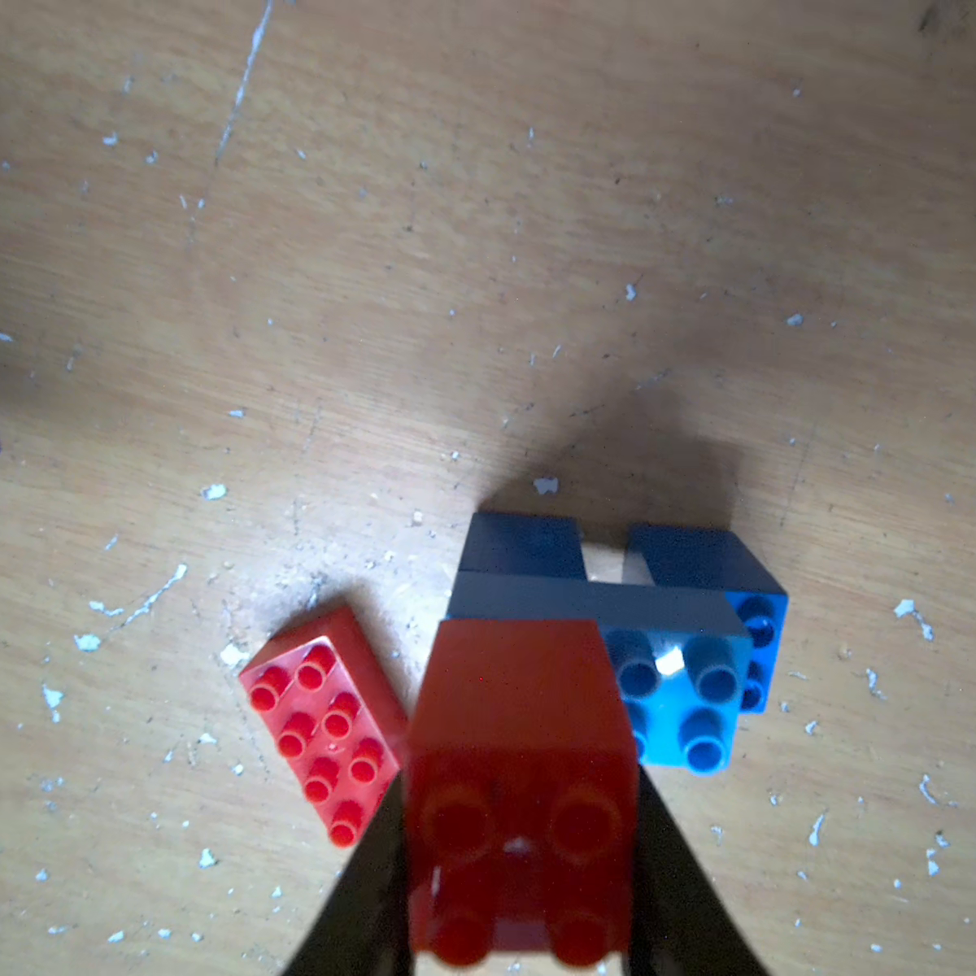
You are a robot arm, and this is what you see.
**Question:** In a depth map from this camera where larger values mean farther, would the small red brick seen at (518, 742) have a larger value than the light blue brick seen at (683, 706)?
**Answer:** No

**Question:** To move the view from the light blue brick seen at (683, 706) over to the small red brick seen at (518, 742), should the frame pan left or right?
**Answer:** Left

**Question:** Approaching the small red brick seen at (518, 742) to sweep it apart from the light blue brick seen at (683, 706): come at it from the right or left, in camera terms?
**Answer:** Right

